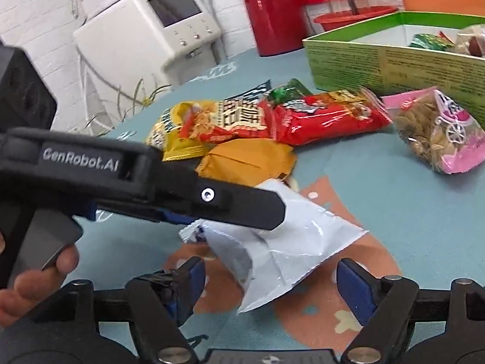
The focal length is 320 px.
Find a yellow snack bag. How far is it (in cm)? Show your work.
Pixel: (249, 162)
Edge pixels: (200, 162), (295, 162)
Span in the image = 295 - 200 = 95 px
Physical span ≈ 7.9 cm
Depth = focal length × physical span / span in the image = 320 × 7.9 / 95 = 26.6 cm
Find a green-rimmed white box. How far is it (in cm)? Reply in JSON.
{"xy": [370, 53], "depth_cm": 29.3}
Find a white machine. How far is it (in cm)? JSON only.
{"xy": [148, 43], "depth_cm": 73.5}
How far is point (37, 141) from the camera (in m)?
0.100
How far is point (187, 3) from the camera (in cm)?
78.5
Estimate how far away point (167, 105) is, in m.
0.584
